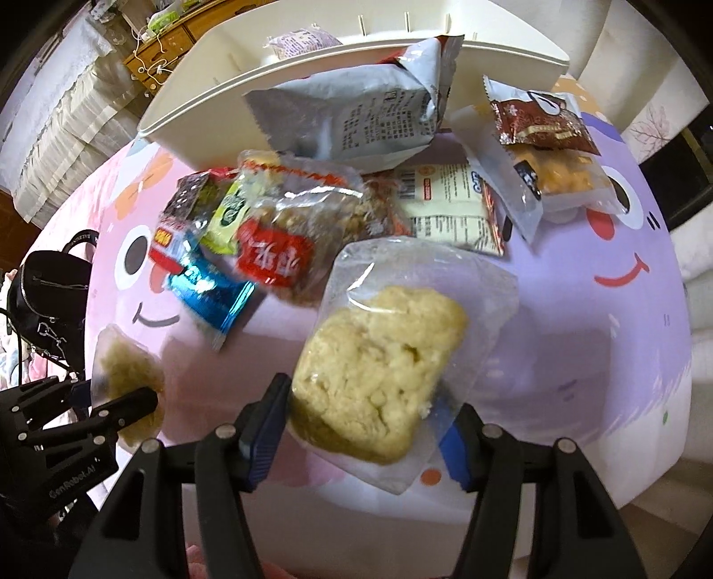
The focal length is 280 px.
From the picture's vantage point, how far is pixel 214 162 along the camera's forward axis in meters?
0.17

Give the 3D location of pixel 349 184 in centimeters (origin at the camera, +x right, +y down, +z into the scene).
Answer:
(-0.4, -5.7, 11.7)

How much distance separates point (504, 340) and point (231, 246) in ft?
0.60

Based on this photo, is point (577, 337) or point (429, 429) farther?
point (577, 337)

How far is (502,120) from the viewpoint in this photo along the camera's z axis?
11.2 cm

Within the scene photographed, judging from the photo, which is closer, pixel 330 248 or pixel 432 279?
pixel 432 279

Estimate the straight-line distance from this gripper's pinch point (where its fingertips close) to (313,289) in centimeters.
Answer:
5.4

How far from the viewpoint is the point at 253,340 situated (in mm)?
166

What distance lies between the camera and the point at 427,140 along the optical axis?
0.12 meters

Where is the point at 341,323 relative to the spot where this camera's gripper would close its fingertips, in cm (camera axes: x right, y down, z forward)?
(-0.7, -3.0, -3.1)

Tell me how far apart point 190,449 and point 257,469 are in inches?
0.96

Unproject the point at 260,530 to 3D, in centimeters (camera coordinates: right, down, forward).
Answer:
(-7.2, 16.5, 14.1)

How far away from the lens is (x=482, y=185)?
0.470ft

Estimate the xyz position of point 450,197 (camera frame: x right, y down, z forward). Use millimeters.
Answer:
(55, -65, 147)

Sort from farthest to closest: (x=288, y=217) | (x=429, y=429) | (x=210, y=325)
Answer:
(x=210, y=325) > (x=288, y=217) > (x=429, y=429)

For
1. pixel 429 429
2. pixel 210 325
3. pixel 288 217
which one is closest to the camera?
pixel 429 429

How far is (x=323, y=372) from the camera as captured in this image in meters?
0.10

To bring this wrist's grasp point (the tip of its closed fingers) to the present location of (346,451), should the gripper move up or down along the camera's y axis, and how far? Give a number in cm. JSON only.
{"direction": "down", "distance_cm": 1.9}

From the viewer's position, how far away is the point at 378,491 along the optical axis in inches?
5.44

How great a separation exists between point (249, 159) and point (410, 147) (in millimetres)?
85

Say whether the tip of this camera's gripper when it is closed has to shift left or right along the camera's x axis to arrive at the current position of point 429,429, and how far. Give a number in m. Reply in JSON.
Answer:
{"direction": "right", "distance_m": 0.025}

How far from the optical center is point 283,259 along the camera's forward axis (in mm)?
127

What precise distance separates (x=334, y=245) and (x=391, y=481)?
11.2 centimetres

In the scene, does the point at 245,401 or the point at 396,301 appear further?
the point at 245,401

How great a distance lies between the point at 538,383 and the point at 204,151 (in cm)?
27.9

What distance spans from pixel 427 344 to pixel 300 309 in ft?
0.32

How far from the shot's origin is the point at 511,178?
0.399ft
